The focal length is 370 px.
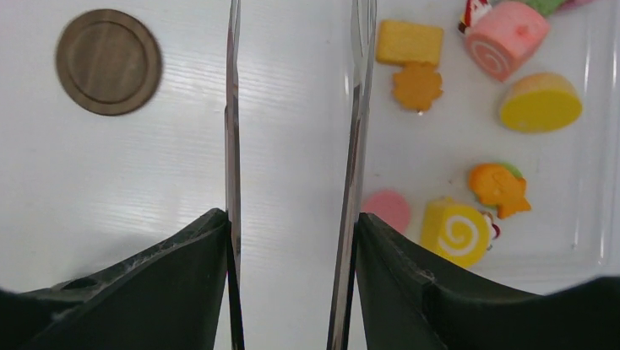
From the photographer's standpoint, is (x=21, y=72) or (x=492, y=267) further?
(x=492, y=267)

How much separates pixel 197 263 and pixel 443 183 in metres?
0.29

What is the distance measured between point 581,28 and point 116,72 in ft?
1.36

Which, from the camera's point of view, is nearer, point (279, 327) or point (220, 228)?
point (220, 228)

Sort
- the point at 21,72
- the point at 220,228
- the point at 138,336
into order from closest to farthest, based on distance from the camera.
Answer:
1. the point at 138,336
2. the point at 220,228
3. the point at 21,72

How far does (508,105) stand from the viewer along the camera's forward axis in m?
0.30

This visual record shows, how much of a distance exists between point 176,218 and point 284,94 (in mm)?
152

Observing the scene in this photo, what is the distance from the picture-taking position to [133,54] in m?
0.30

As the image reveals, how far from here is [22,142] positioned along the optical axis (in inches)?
12.36

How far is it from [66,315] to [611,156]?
441mm

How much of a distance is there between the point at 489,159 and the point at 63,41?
1.292 ft

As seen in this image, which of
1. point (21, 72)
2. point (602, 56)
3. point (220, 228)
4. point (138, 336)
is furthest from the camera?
point (602, 56)

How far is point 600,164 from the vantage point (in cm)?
35.1

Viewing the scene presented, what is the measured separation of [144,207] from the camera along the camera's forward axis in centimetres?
33.0

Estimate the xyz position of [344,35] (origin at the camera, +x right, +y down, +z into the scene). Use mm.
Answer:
(30, -123, 319)

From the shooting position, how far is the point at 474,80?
0.33 meters

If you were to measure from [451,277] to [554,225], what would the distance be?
1.139 feet

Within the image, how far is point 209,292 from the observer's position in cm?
11.3

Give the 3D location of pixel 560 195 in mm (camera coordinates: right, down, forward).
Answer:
(238, 19, 353)

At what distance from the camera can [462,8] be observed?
32.2cm

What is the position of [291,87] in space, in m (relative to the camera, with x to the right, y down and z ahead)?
(-0.016, -0.078, 0.323)

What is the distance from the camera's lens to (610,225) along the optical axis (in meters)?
0.36

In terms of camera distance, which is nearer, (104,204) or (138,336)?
(138,336)
